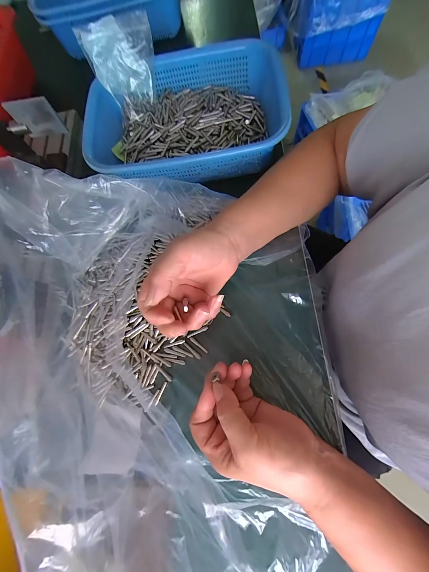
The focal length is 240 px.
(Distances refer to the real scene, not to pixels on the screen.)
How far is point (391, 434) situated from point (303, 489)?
86 mm

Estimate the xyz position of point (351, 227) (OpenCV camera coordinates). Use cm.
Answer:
(45.7, -19.3, 78.7)

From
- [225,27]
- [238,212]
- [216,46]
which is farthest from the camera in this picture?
[225,27]

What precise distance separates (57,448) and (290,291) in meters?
0.33

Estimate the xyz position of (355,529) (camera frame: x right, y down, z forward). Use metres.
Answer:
(0.111, 0.192, 0.187)

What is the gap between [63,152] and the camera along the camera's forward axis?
0.39 metres

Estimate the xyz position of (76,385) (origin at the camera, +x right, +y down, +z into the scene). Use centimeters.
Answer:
(-17.7, 12.8, 30.6)

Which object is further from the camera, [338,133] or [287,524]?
[338,133]

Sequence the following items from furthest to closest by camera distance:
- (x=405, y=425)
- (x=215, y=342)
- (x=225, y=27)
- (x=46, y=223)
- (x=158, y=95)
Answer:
(x=225, y=27), (x=158, y=95), (x=215, y=342), (x=46, y=223), (x=405, y=425)

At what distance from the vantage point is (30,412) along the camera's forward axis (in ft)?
0.95

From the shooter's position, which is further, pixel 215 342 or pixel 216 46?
pixel 216 46

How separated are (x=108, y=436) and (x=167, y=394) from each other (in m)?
0.08

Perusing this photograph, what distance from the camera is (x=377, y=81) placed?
1.06 metres

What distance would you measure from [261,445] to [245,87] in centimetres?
52.0

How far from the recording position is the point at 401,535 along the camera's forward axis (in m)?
0.20

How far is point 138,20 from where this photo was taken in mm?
331

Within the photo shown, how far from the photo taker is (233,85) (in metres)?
0.41

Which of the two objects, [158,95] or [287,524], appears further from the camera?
[158,95]

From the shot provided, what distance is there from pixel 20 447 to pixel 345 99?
1.58 meters

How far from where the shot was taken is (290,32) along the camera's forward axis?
156.2cm

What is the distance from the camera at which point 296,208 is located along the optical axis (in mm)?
285

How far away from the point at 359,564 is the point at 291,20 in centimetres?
231.5

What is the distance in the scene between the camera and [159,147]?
0.39 metres
